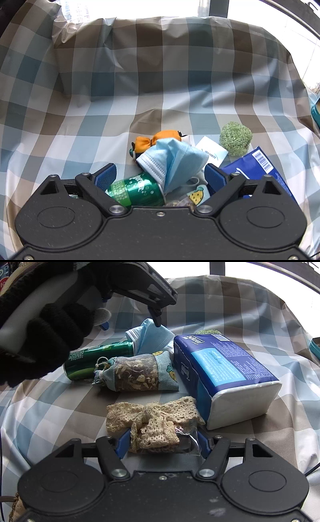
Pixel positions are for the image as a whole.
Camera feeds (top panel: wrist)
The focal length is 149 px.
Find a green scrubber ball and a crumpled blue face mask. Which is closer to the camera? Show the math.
Green scrubber ball: pixel (236, 141), depth ≈ 22.5 cm
Crumpled blue face mask: pixel (176, 158), depth ≈ 17.9 cm
Depths: 17.9 < 22.5
Answer: crumpled blue face mask
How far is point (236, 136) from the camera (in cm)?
22.8
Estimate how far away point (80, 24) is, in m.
0.272
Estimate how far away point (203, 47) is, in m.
0.316
